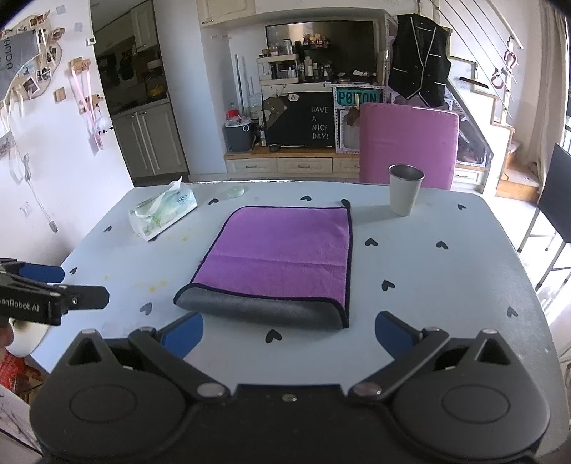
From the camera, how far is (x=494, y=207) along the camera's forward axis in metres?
1.81

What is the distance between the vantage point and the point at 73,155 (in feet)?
2.87

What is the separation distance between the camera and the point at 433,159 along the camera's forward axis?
168.4 centimetres

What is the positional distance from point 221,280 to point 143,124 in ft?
8.30

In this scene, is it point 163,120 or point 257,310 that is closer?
point 257,310

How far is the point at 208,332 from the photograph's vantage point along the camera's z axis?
0.40 meters

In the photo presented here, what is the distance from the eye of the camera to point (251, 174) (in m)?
2.38

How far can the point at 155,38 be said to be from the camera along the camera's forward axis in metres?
1.55

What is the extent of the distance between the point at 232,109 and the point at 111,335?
232.4 centimetres

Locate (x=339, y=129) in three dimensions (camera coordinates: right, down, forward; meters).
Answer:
(0.386, -0.945, 1.954)

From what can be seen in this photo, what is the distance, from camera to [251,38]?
188.1cm

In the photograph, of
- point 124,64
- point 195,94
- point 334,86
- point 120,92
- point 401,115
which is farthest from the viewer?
point 120,92

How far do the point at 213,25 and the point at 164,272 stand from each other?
2176 millimetres

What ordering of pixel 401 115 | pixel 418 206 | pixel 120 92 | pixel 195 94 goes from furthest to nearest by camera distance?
pixel 120 92 > pixel 195 94 > pixel 401 115 > pixel 418 206

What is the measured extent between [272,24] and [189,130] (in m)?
1.26

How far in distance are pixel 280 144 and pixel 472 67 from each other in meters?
1.79

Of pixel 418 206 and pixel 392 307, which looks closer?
pixel 392 307

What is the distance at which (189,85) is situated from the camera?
1.86 m

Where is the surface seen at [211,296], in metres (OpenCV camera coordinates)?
(-0.137, 0.084, 0.436)

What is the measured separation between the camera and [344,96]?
175.7 centimetres

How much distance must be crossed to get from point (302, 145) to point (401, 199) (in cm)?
179.6

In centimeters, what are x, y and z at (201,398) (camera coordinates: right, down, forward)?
(-2.1, 3.5, 5.2)
